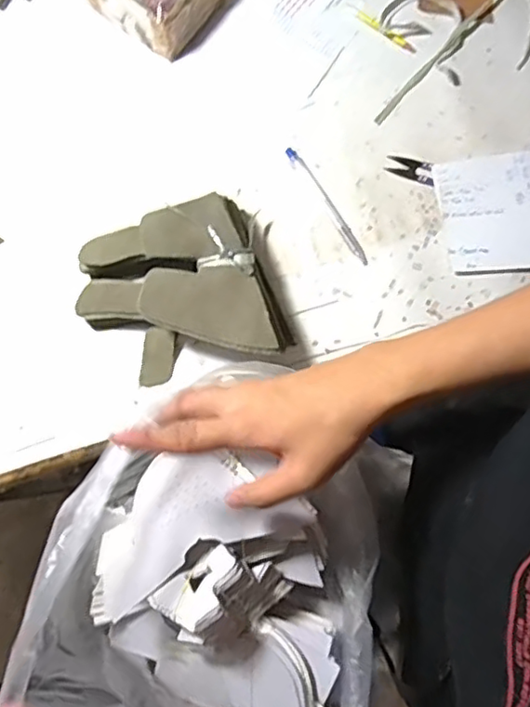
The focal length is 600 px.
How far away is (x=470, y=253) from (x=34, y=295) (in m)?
0.435

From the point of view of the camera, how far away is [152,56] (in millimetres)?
651

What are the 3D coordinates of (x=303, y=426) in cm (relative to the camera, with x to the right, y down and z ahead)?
(2.5, 4.7, 39.1)

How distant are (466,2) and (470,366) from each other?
494 mm

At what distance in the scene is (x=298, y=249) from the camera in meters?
0.599

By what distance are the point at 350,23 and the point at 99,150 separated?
310 millimetres

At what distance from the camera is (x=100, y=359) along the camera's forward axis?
0.587 metres

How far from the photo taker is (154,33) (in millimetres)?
607

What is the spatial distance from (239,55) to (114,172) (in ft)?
0.631

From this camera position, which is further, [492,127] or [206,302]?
[492,127]

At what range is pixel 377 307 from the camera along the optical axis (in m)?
0.588

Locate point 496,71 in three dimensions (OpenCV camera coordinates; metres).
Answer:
(0.250, -0.307, 0.634)

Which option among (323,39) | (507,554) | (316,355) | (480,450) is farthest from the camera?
(323,39)

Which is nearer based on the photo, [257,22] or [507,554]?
[507,554]

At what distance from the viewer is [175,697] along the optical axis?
0.532m

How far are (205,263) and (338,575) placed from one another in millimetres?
291

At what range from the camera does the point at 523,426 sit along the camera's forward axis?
1.218 feet

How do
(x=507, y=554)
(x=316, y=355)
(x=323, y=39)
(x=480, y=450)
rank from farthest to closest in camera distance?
(x=323, y=39) > (x=316, y=355) > (x=480, y=450) > (x=507, y=554)

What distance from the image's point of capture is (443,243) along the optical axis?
594mm

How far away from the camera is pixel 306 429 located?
390 millimetres

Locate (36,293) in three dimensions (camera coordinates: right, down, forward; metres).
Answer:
(-0.227, -0.061, 0.595)

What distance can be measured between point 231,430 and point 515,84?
0.505m
